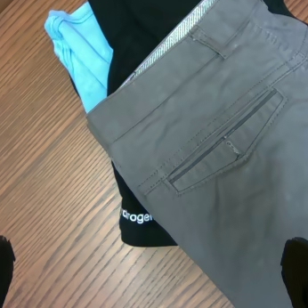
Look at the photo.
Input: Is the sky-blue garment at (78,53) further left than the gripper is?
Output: Yes.
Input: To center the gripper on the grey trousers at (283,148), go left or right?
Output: Right.
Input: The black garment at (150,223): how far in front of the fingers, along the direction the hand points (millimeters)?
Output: 154 mm.
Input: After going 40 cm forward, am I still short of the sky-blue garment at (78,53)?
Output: No.
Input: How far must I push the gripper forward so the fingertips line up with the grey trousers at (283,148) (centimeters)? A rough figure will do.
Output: 16 cm.
